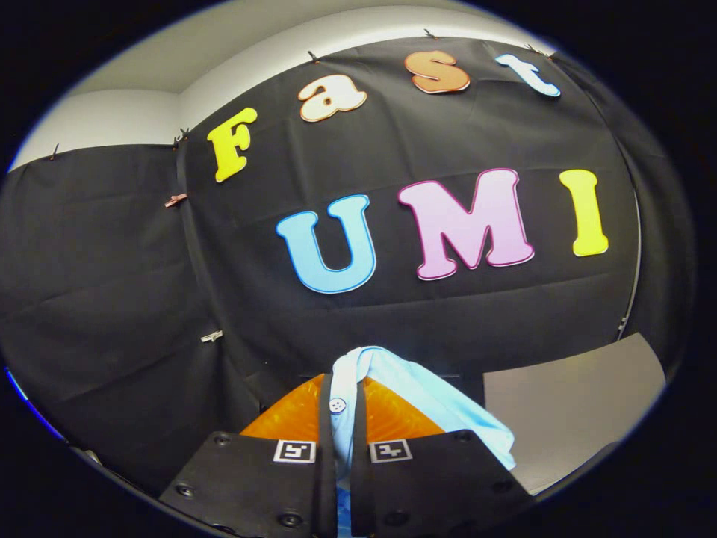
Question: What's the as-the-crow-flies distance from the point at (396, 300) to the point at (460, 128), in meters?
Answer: 0.662 m.

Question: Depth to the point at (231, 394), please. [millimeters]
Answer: 920 mm.

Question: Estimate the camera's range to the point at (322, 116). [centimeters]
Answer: 69.3 cm.

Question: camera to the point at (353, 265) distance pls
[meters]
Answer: 0.783 m.

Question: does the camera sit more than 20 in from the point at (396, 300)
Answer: Yes.

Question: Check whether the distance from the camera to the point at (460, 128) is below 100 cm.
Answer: Yes.

